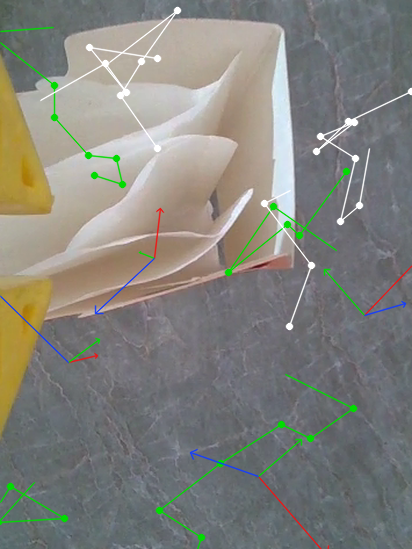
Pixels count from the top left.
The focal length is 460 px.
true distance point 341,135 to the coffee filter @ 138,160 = 15.5 cm
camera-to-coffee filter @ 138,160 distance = 11.1 cm
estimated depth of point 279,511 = 25.8 cm
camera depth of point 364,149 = 23.4 cm
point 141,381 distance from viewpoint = 23.4 cm
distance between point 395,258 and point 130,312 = 14.4 cm
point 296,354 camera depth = 24.5 cm
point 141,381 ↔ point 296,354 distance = 8.3 cm
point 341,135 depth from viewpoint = 23.1 cm
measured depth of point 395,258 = 24.6 cm
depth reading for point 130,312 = 22.8 cm
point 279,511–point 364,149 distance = 20.2 cm
